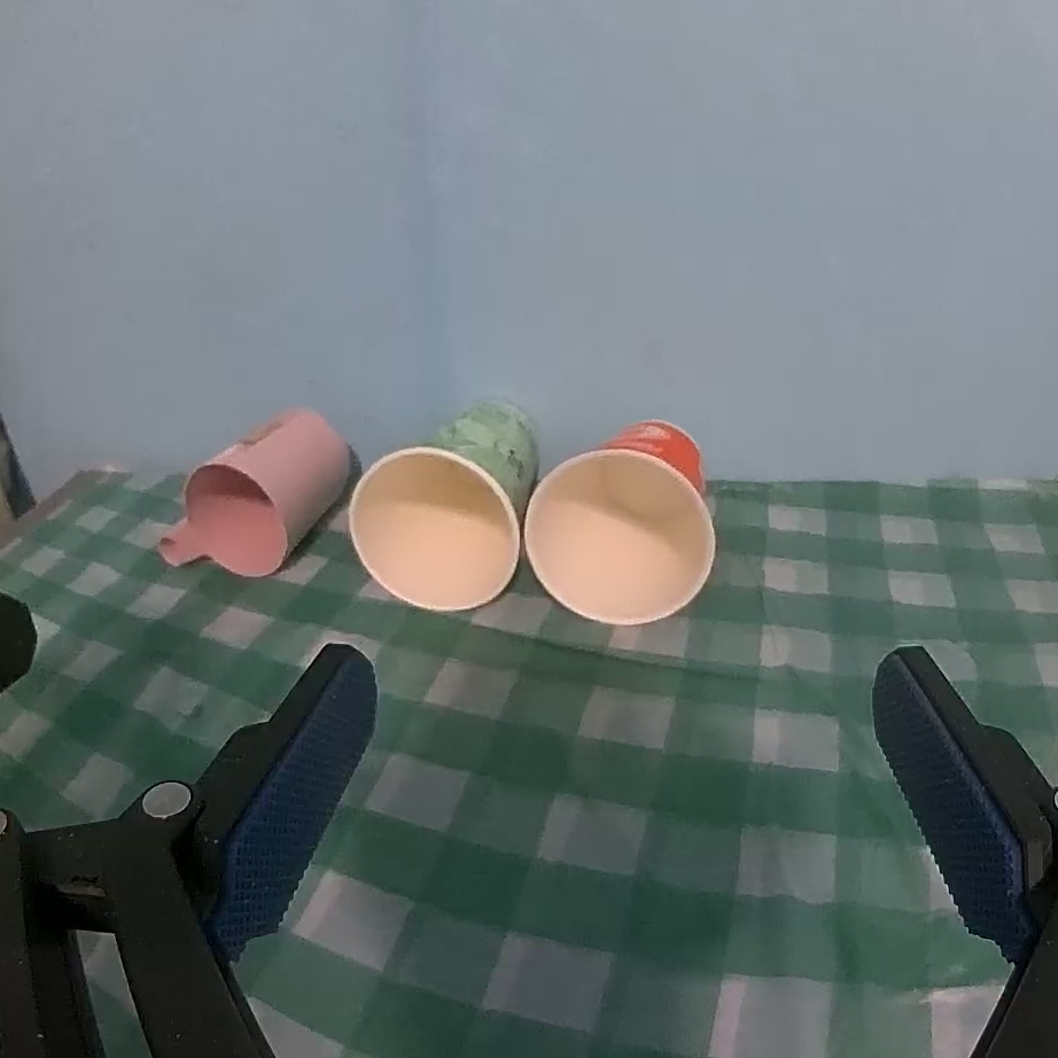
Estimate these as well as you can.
the red paper cup seen at 620,524 aperture needed - 86 mm.
the red paper cup seen at 620,524 z distance from camera - 355 mm.
distance from camera to the green paper cup seen at 435,514 - 376 mm.
